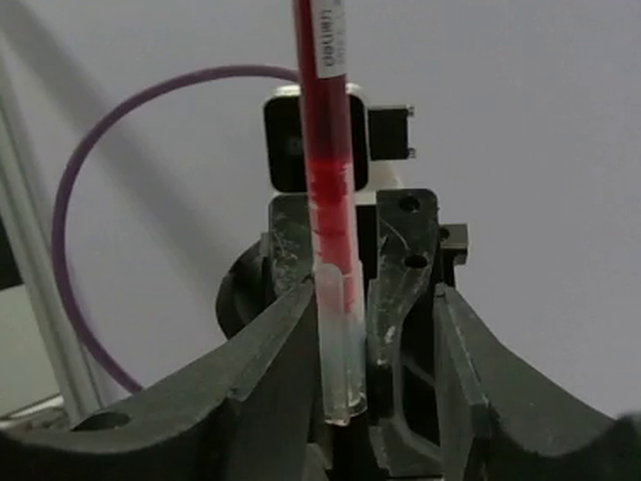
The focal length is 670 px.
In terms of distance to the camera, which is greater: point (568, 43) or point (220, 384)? Point (568, 43)
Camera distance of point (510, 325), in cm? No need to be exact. 69cm
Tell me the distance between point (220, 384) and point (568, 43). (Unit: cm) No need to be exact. 68cm
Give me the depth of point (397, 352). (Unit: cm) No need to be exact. 17cm
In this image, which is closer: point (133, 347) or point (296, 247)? Point (296, 247)
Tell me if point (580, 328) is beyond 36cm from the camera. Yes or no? Yes
